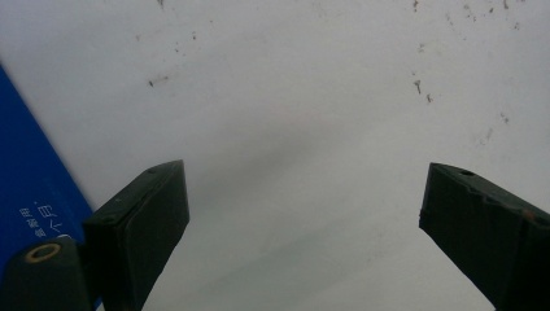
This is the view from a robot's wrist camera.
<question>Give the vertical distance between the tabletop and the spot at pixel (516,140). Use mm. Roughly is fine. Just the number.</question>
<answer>0</answer>
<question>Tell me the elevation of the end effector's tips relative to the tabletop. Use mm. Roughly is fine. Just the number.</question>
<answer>41</answer>
